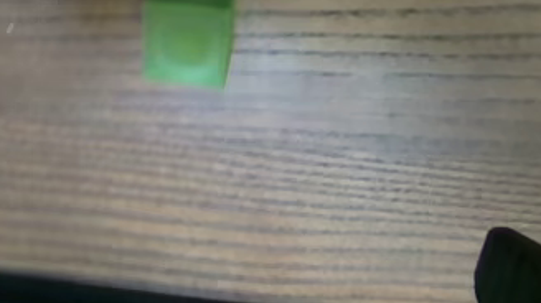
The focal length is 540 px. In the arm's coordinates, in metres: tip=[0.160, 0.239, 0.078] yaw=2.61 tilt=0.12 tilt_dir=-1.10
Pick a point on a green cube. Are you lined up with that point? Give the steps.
Green cube: pixel (190, 2)
Spot straight below the gripper: (249, 59)
Gap right in the picture ≈ -0.017 m
Gap up in the picture ≈ 0.026 m
Picture right, in the arm's axes = (cos(yaw), sin(yaw)) = (cos(2.61), sin(2.61)) = (-0.862, 0.507)
Picture up, in the arm's axes = (-sin(yaw), cos(yaw)) = (-0.507, -0.862)
Move = gap right * picture right + gap up * picture up = -0.017 * (-0.862, 0.507) + 0.026 * (-0.507, -0.862) = (0.001, -0.031) m
Target = tip + move = (0.160, 0.239) + (0.001, -0.031) = (0.161, 0.208) m
Distance to move = sqrt(0.001^2 + (-0.031)^2) = 0.031 m
Lined up (within 0.02 m)? 0.031 >= 0.02, so no
